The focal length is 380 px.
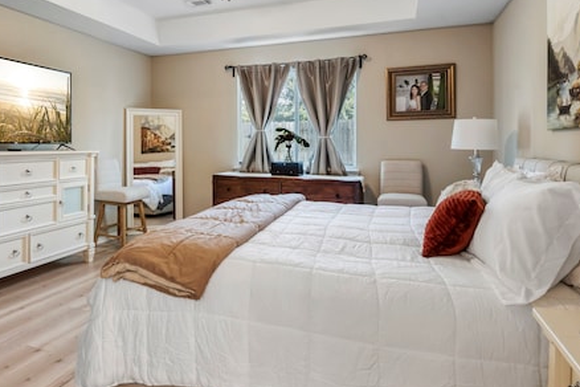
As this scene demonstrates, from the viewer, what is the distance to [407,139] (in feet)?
15.0

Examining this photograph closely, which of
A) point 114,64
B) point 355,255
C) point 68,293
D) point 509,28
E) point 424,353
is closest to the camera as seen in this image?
point 424,353

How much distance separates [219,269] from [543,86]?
2562 millimetres

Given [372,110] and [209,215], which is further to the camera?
[372,110]

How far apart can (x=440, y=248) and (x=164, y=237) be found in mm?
1229

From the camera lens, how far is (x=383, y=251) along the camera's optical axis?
72.3 inches

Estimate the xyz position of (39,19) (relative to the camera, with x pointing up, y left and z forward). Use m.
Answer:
(1.78, 2.57, 3.41)

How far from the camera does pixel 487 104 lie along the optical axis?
172 inches

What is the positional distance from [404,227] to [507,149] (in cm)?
208

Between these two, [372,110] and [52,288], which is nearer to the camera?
[52,288]

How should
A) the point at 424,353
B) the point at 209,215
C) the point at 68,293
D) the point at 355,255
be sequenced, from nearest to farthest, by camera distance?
the point at 424,353
the point at 355,255
the point at 209,215
the point at 68,293

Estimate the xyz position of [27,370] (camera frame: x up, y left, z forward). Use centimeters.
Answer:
(-96, 144, 198)

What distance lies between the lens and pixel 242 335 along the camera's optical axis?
152 cm

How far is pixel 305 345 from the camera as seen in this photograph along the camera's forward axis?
4.82ft

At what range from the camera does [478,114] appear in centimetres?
439

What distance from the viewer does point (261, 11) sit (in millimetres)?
4240

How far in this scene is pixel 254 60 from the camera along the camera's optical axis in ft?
15.9

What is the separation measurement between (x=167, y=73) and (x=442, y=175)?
12.7ft

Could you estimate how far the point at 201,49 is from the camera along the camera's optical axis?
4881 millimetres

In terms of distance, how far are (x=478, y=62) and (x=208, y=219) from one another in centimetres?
364

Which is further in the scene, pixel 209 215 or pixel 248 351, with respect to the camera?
pixel 209 215

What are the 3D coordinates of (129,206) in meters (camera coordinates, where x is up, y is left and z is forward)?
(-0.15, 1.96, 4.38)

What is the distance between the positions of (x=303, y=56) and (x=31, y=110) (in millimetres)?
3151
